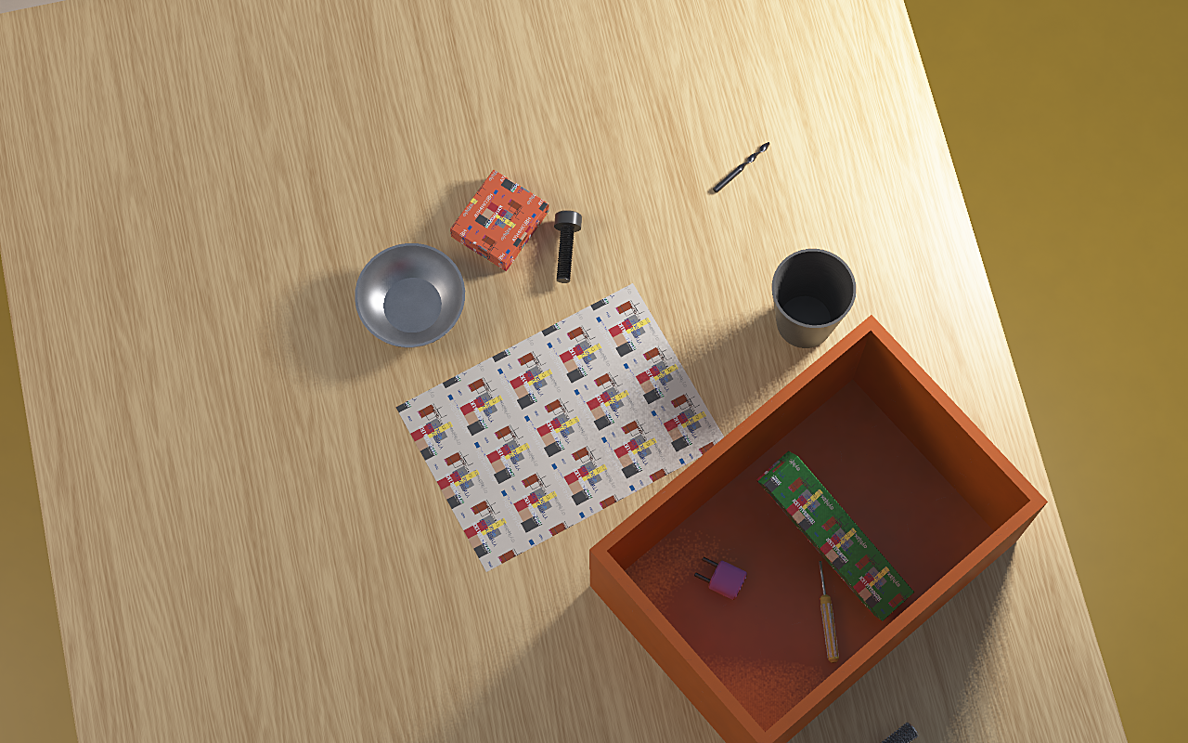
Compute the norm of the vector from the bowl at 409,295 to the cup at 811,295.
A: 0.24 meters
B: 0.45 meters
B

I'm checking: the cup at 811,295 further than 5 meters from the camera?
A: No
B: Yes
A

Which is nearer in depth, pixel 1066,381 or the bolt at 567,230?
A: the bolt at 567,230
B: pixel 1066,381
A

